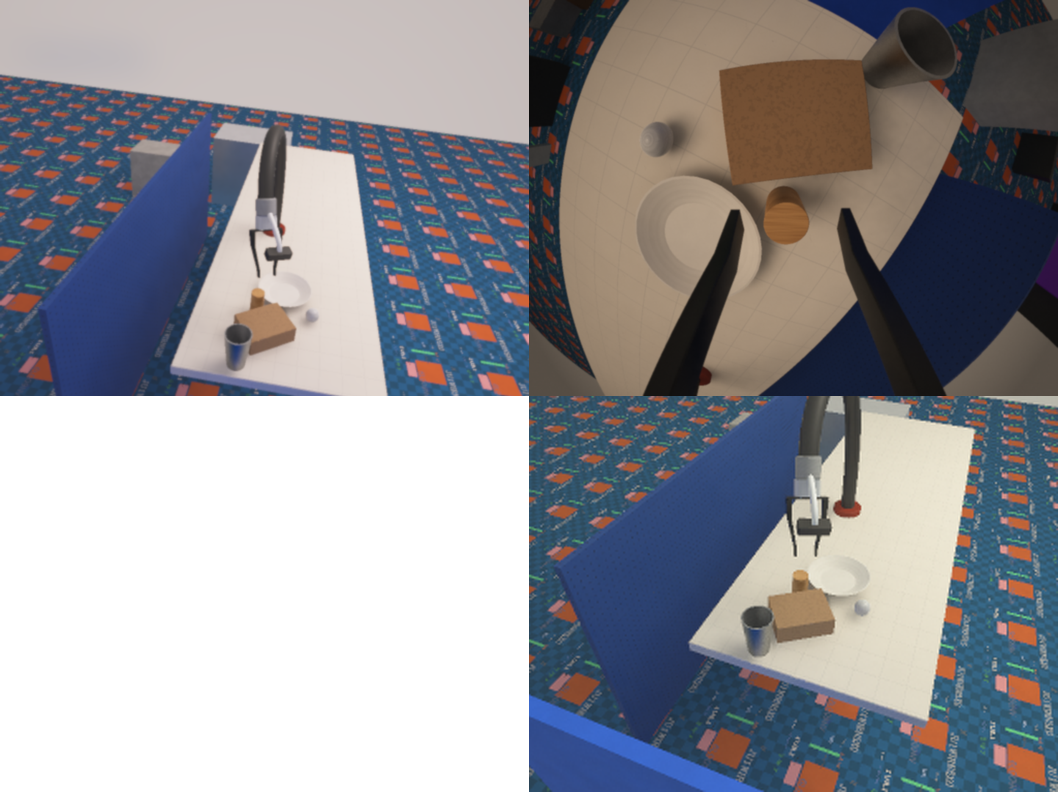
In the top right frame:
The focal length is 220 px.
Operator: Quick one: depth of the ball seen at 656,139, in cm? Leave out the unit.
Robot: 18.2
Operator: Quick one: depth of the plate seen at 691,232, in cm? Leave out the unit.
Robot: 24.5
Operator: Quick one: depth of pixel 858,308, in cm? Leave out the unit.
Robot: 68.5
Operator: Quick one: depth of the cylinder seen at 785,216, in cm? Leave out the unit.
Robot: 18.2
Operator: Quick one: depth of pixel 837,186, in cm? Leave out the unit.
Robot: 25.0
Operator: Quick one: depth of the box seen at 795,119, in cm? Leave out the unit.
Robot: 18.0
